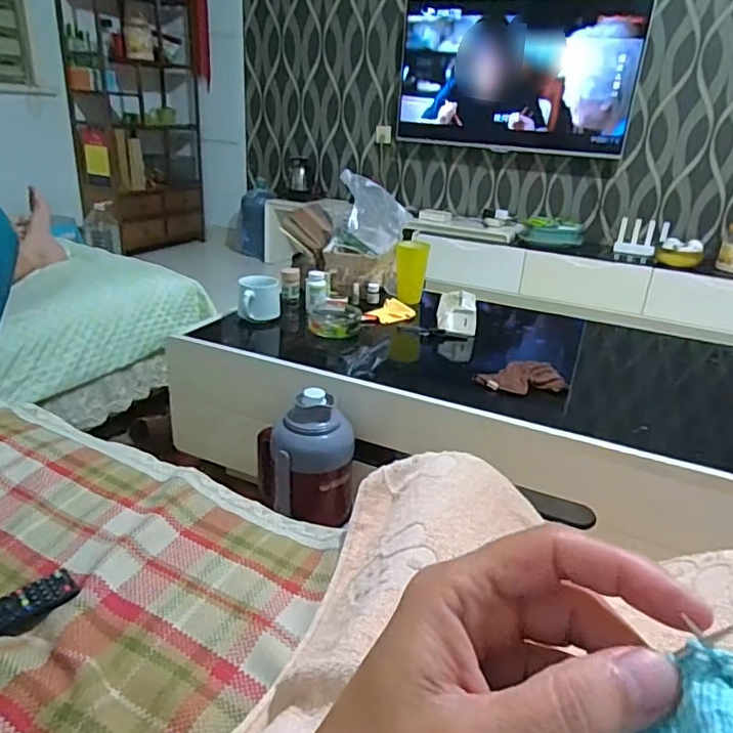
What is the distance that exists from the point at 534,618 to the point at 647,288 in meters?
2.613

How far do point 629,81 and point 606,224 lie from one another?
0.594m

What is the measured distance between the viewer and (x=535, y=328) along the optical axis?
2850 mm

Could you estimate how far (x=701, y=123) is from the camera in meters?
2.396

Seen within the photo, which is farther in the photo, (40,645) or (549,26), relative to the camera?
(549,26)

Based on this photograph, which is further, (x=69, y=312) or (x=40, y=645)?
(x=69, y=312)

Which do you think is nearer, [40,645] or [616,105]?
[40,645]

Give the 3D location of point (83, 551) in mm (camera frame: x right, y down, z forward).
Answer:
(-311, 203, 643)

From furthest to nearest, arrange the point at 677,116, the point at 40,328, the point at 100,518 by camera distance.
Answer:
the point at 677,116 > the point at 40,328 > the point at 100,518

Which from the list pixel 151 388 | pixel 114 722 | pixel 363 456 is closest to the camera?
pixel 114 722

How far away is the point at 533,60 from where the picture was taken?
250.0cm

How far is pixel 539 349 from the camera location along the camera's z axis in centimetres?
286.9

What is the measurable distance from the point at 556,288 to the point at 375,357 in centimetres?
124.8

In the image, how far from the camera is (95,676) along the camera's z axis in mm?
502

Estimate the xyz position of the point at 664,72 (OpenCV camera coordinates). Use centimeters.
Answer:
(120.7, -119.0, 237.1)

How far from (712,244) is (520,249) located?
79.7 centimetres

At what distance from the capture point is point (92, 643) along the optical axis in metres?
0.532

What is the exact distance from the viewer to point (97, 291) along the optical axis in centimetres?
143.7

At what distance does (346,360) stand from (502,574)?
64.36 inches

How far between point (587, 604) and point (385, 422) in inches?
37.86

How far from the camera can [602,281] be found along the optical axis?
2.599 meters

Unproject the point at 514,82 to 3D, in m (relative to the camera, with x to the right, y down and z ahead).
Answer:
(0.653, -1.254, 2.589)

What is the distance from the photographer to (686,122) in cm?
241.6
